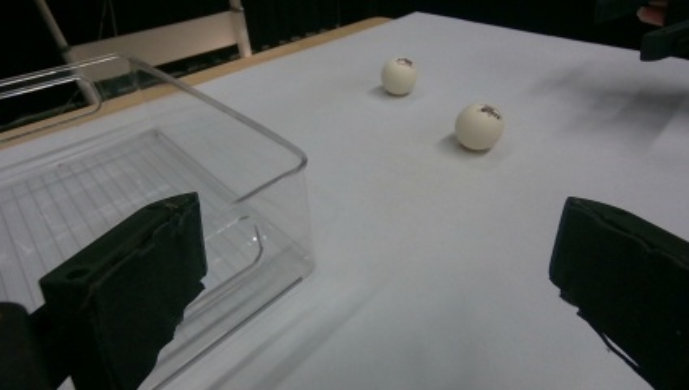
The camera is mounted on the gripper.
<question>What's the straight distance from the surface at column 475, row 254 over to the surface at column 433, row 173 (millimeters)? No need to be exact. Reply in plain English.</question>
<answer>About 87 millimeters apart.</answer>
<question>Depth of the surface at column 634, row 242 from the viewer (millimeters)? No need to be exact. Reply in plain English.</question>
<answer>I'd estimate 66 millimeters.</answer>
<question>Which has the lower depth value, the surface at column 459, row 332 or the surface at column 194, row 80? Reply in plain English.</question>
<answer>Looks like the surface at column 459, row 332.</answer>
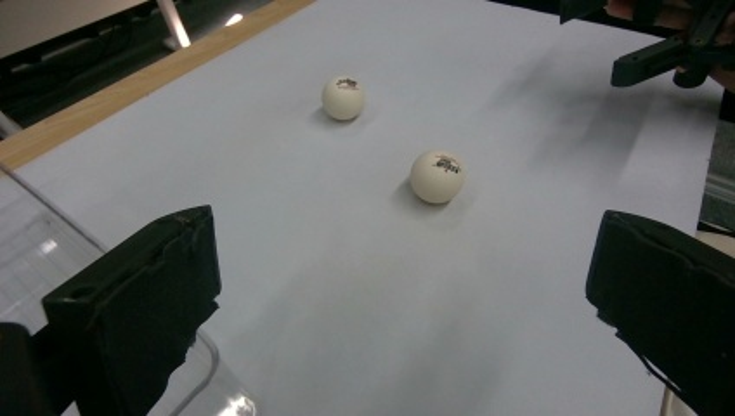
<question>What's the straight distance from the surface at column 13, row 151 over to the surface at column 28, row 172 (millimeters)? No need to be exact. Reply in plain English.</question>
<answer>About 75 millimeters apart.</answer>
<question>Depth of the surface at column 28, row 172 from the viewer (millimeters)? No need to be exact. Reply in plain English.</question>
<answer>I'd estimate 333 millimeters.</answer>
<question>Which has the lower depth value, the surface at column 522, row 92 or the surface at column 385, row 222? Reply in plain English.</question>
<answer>Looks like the surface at column 385, row 222.</answer>
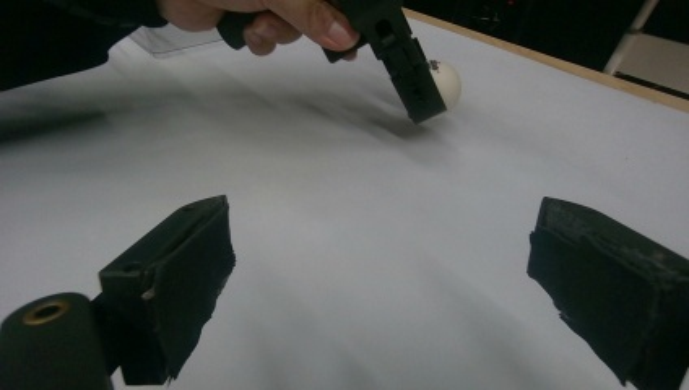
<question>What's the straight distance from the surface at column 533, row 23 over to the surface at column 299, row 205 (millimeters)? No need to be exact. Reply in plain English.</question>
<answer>About 1680 millimeters apart.</answer>
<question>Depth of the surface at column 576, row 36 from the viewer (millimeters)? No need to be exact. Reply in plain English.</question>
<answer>I'd estimate 1388 millimeters.</answer>
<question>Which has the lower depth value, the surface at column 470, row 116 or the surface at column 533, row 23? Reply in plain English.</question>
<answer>Looks like the surface at column 470, row 116.</answer>
